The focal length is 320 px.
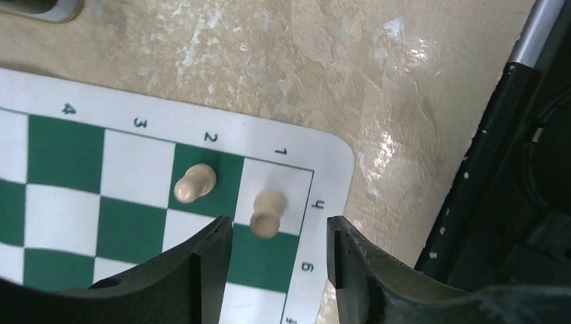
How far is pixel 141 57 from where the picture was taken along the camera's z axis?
0.166 meters

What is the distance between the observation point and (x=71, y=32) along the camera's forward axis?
0.542 ft

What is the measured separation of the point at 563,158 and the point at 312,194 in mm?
115

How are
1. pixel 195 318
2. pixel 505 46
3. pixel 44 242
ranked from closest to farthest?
1. pixel 195 318
2. pixel 505 46
3. pixel 44 242

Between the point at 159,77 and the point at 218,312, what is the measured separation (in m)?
0.116

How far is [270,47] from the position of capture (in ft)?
0.533

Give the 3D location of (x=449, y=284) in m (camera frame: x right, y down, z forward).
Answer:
(0.090, 0.067, 0.170)

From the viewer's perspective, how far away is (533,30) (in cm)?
15.3

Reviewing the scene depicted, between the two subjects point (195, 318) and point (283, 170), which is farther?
point (283, 170)

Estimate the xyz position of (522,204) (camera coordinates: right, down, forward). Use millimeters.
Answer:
(123, 22, 159)

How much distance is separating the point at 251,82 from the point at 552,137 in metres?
0.143

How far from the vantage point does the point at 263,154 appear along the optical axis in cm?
17.1

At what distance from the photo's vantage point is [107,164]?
17.6 cm

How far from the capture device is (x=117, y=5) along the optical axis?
16.2 centimetres

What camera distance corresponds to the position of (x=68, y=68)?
16.8 centimetres

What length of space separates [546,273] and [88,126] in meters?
0.255

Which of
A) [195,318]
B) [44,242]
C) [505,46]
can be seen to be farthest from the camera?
[44,242]

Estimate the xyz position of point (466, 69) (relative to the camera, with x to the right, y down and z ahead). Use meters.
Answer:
(0.092, -0.047, 0.161)

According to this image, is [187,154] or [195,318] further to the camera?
[187,154]

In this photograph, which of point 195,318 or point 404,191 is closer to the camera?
point 195,318

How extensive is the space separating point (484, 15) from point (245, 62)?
0.121m

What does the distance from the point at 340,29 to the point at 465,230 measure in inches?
4.87

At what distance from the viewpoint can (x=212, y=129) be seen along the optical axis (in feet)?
0.558
